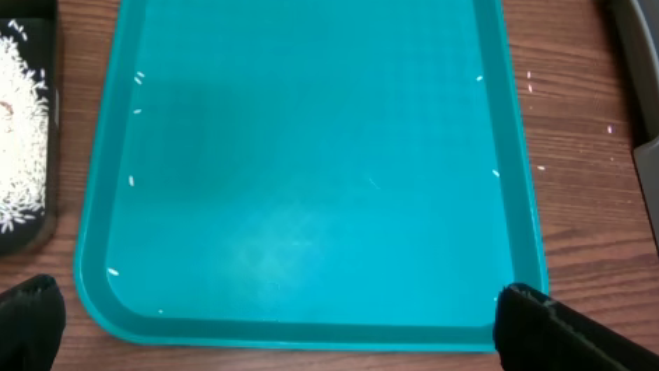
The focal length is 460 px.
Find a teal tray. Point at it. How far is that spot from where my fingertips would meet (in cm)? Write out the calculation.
Where the fingertips would meet: at (276, 300), depth ~ 9.5 cm
Teal tray: at (309, 220), depth ~ 30.6 cm
Forward = object depth - fingertip depth = 30.6 - 9.5 = 21.1 cm
Right of the fingertips ~ 2.0 cm
Down from the fingertips ~ 2.0 cm
Straight-line distance = sqrt(forward**2 + right**2 + down**2) = sqrt(21.1**2 + 2.0**2 + 2.0**2) = 21.3 cm
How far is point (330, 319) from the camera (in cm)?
28.6
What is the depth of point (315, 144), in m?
0.325
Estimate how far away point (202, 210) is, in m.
0.298
